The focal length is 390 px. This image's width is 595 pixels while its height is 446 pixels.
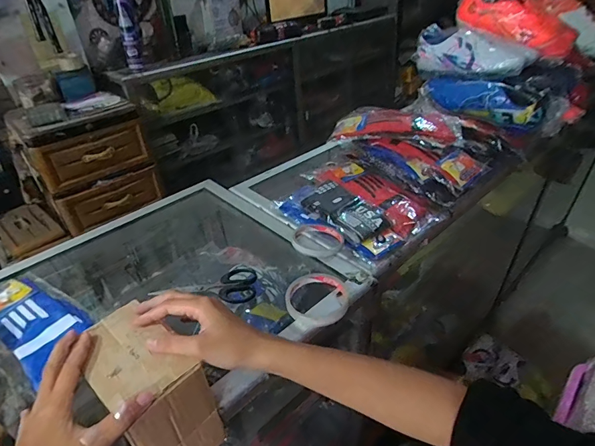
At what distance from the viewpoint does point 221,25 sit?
216.8cm

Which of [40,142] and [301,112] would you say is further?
[301,112]

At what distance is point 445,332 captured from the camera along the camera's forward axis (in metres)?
1.42

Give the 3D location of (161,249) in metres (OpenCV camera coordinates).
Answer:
(-0.730, 0.142, 2.077)

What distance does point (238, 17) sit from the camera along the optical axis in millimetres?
2216

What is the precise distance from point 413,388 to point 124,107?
1.56 meters

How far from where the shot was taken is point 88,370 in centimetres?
36.7

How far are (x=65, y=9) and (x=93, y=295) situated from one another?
1.25 metres

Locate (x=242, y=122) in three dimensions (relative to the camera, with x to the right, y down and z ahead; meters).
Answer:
(-0.315, -0.574, 2.198)

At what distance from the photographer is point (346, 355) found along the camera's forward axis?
15.48 inches

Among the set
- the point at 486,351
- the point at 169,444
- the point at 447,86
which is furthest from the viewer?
the point at 486,351

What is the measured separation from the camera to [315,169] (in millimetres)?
844

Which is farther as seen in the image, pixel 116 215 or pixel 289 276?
pixel 116 215

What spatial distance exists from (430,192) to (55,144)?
4.433ft

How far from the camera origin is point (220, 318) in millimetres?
389

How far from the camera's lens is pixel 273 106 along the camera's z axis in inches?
88.48

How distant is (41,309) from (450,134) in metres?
0.74

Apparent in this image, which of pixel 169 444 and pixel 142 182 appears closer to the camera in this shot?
pixel 169 444

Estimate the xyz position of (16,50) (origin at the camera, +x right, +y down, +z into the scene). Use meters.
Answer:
(-1.137, -0.698, 1.563)

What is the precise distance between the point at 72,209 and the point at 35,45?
2.279 feet

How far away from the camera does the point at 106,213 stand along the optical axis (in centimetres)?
161.9

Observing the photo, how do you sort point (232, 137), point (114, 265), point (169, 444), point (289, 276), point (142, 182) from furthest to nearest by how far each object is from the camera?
point (232, 137)
point (114, 265)
point (142, 182)
point (289, 276)
point (169, 444)

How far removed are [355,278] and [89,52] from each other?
1.81 m
